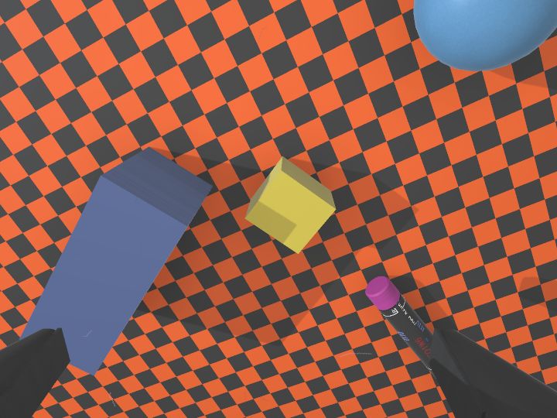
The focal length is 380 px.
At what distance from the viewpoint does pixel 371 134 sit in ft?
0.66

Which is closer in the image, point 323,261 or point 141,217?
point 141,217

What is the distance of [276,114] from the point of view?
0.657ft

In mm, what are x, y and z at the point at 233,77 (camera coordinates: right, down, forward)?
(-23, -67, 194)

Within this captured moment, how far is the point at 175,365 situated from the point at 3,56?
213 mm

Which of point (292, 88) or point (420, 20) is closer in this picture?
point (420, 20)

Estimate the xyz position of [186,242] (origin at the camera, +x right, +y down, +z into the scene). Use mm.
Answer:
(-56, 21, 230)

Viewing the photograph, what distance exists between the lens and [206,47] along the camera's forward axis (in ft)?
0.62

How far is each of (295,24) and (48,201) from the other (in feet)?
0.56

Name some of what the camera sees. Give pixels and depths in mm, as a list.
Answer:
- marker (401, 316): 224 mm
- block (290, 205): 188 mm

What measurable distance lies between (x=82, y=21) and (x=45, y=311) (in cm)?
14.4

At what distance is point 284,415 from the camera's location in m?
0.28

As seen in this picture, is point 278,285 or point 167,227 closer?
point 167,227

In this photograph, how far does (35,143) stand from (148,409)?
20.3cm

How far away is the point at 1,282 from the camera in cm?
24.5

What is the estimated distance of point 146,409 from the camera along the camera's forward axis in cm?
28.3

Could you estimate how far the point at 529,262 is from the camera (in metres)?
0.23

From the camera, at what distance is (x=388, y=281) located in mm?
223
